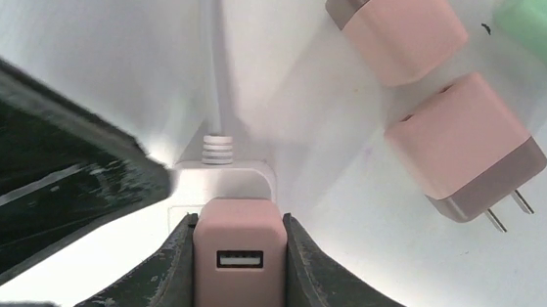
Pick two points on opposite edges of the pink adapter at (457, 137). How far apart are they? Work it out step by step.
Physical span ≈ 4.4 cm
Edge pixels: (429, 99), (502, 197)
Span in the image = √((502 − 429)² + (197 − 99)²) = 122 px
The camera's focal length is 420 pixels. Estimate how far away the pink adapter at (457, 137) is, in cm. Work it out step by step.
Distance = focal length × physical span ÷ span in the image = 420 × 4.4 ÷ 122 = 15.1 cm
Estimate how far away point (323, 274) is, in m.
0.093
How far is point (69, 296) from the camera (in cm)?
19.7
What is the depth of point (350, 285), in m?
0.088
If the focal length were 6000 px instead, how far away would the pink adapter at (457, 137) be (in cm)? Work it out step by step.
Distance = focal length × physical span ÷ span in the image = 6000 × 4.4 ÷ 122 = 216.4 cm
